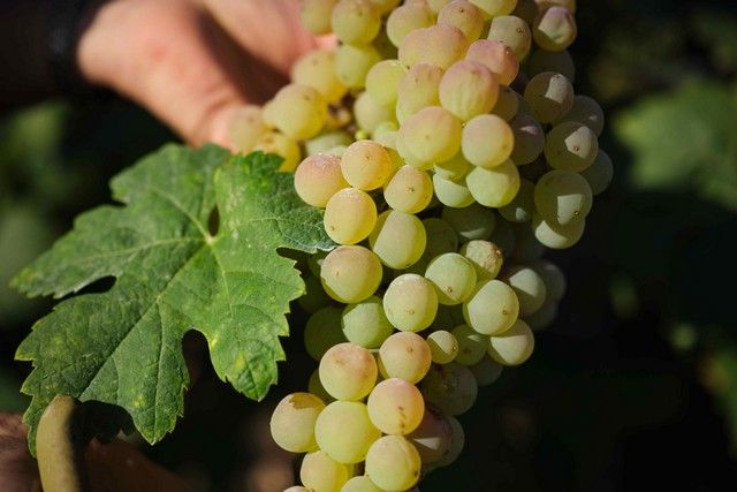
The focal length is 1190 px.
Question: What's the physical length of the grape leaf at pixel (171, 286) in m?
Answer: 0.089 m

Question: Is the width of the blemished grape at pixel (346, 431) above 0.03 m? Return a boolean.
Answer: False

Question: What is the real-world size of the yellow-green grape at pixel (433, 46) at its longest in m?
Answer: 0.016 m

